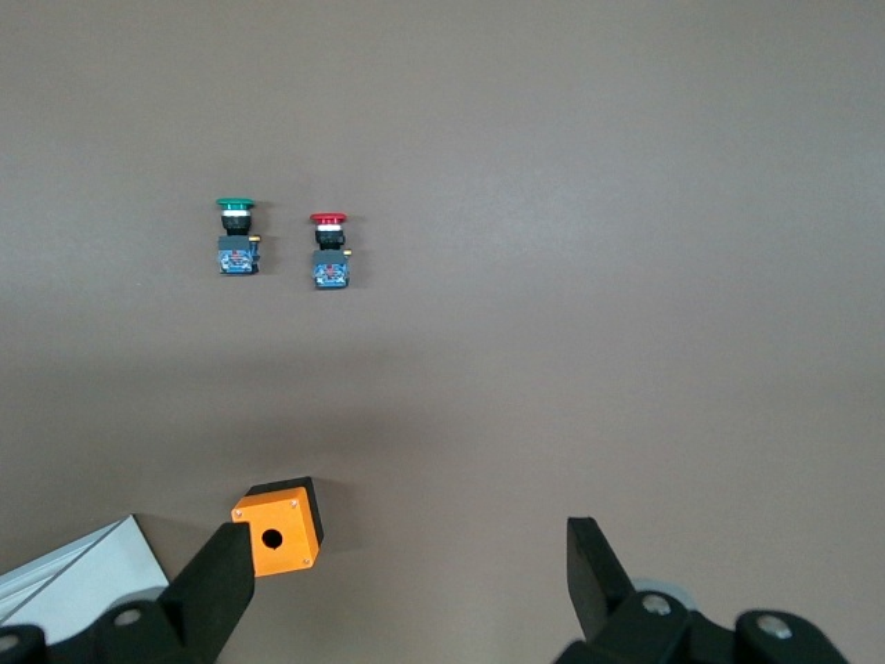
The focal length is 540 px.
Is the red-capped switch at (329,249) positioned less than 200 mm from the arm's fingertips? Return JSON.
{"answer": false}
